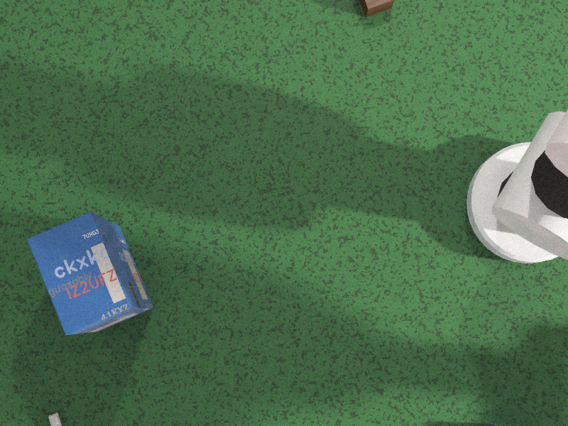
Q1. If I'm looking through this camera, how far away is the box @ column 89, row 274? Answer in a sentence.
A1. From the lens, the box @ column 89, row 274 is about 922 mm away.

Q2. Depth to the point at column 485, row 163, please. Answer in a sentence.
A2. The scene depth at the point at column 485, row 163 is 1074 mm.

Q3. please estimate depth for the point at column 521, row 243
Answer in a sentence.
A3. The point at column 521, row 243 sits 1063 mm from the camera.

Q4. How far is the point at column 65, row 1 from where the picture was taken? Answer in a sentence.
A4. The point at column 65, row 1 has a depth from the camera of 1121 mm.

